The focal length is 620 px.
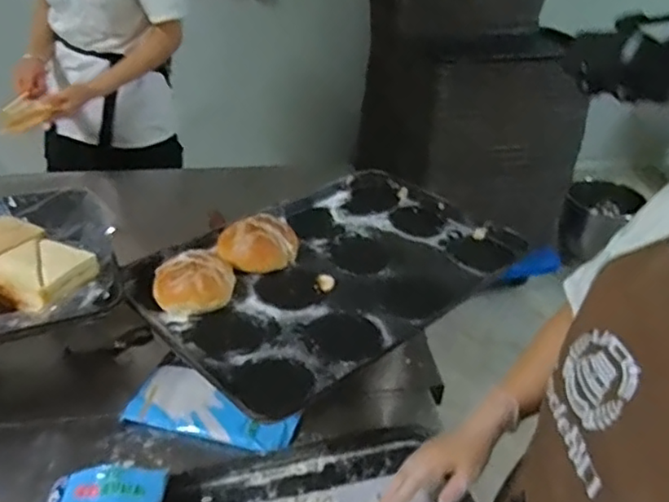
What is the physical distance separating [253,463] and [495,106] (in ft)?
5.308

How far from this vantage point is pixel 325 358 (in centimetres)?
87.5

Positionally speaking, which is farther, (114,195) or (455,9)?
(455,9)

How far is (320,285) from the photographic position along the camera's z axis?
994mm

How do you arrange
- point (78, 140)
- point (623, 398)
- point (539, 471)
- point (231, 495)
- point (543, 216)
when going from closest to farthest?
1. point (623, 398)
2. point (539, 471)
3. point (231, 495)
4. point (78, 140)
5. point (543, 216)

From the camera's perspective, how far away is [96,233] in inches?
41.44

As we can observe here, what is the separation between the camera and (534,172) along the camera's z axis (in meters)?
2.199

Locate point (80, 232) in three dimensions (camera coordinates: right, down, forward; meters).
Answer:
(-0.439, -0.032, 1.068)

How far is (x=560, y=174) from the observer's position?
2.254 metres

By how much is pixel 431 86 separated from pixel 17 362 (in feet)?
5.741

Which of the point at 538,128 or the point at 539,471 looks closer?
the point at 539,471

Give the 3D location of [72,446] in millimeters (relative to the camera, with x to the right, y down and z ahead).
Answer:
(-378, 282, 891)

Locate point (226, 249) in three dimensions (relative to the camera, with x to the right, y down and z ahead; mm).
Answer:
(-176, -2, 1007)

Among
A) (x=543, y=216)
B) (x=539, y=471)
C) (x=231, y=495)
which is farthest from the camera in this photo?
(x=543, y=216)

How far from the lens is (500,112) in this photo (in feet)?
6.880

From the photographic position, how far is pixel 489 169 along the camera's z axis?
2.164m

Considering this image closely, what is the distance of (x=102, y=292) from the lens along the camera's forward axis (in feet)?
2.967

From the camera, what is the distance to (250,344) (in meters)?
0.864

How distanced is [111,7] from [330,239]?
803 millimetres

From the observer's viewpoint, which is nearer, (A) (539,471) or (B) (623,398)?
(B) (623,398)

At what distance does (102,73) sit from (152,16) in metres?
0.195

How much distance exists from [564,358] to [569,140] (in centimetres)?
173.1

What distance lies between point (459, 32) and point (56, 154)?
1466 millimetres
